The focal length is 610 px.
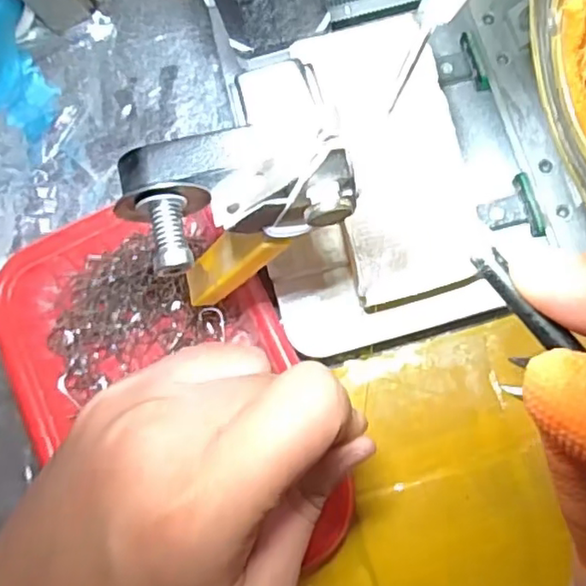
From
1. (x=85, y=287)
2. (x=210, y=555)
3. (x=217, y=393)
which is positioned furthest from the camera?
(x=85, y=287)

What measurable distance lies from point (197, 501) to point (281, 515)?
41mm

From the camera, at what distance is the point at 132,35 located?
311 millimetres

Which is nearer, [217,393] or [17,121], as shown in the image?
[217,393]

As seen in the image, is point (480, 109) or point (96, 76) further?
point (96, 76)

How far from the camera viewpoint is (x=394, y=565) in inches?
10.12

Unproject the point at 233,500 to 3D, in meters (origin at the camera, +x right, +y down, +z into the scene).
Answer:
(-0.014, 0.050, 0.159)

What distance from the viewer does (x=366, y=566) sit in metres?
0.257

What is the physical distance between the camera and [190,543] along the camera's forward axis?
158mm

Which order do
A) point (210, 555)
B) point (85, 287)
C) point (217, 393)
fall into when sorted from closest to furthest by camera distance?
point (210, 555) < point (217, 393) < point (85, 287)

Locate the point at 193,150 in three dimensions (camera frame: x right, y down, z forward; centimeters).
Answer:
(-2.5, -3.7, 15.5)

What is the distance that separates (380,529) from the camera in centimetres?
25.9

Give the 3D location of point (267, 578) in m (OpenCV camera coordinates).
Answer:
(-0.006, 0.080, 0.186)

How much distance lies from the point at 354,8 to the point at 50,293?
19.6cm

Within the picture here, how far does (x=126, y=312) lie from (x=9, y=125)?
118mm

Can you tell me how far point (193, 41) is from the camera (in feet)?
1.019

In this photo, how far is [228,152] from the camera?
154 millimetres

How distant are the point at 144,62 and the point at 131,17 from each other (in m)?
0.026

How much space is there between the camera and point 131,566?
0.162 metres

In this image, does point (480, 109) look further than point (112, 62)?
No

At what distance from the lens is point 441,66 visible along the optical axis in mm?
265
